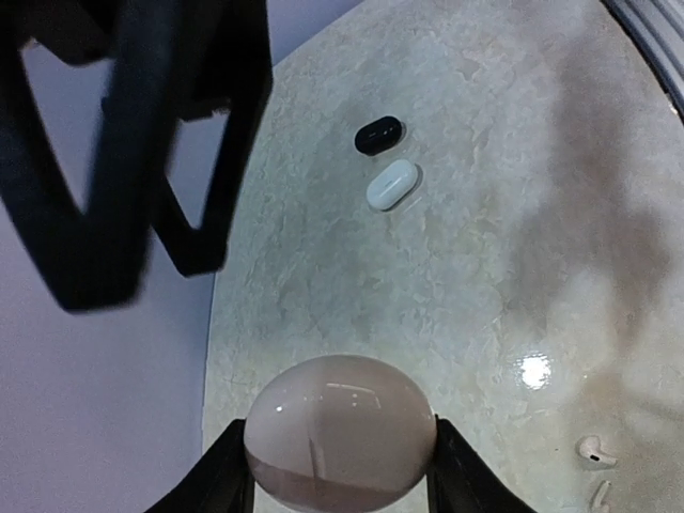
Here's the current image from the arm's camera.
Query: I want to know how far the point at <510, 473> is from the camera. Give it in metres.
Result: 0.24 m
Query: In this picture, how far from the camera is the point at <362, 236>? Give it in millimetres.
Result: 425 mm
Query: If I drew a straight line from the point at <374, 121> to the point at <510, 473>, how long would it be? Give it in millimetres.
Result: 412 mm
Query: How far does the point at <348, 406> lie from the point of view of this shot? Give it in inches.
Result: 3 in
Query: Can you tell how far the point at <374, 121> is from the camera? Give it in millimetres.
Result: 440 mm
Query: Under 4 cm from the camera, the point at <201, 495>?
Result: No
